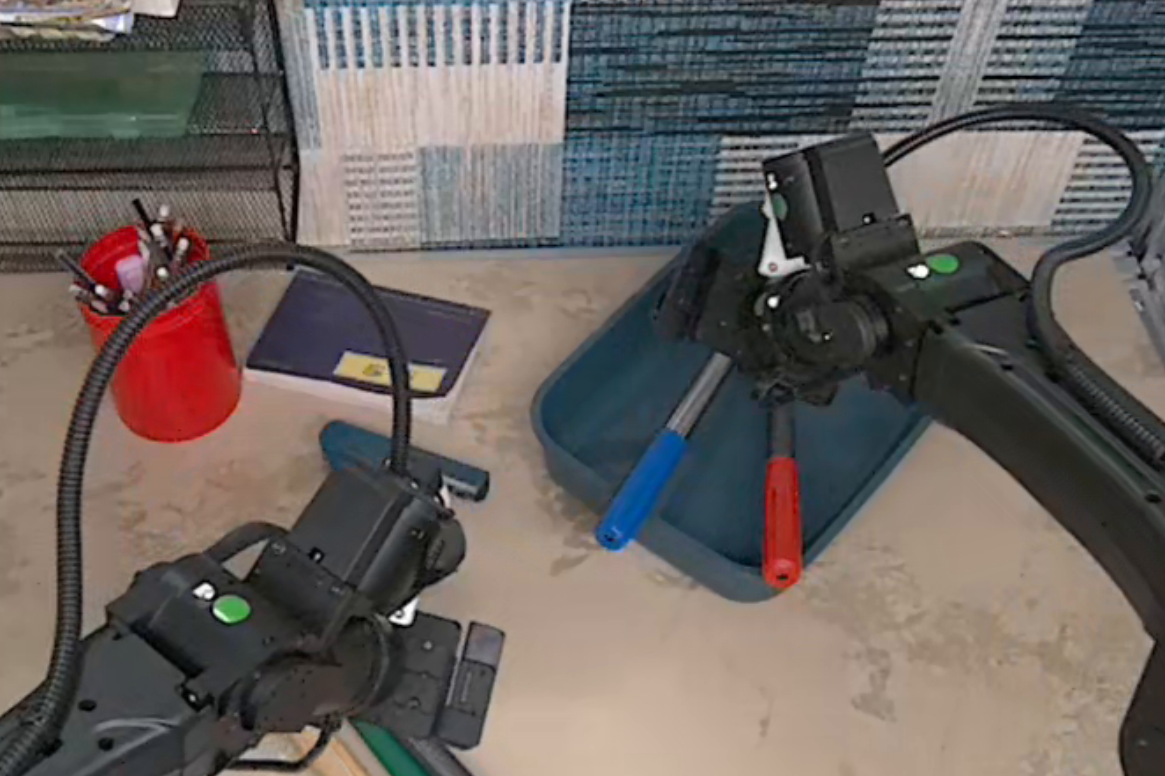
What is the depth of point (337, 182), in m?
1.21
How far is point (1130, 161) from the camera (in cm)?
74.9
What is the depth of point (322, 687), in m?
0.59
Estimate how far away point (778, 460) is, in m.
1.00
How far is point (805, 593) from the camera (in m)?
1.01
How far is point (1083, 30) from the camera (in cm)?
110.6
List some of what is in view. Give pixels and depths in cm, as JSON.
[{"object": "black wire mesh shelf", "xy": [240, 150], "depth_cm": 117.0}]
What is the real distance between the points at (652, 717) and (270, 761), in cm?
33.7
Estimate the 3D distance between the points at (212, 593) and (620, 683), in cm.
43.9
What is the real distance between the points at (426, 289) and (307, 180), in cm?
14.6
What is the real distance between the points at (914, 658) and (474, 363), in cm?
42.5
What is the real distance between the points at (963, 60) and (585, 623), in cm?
57.6
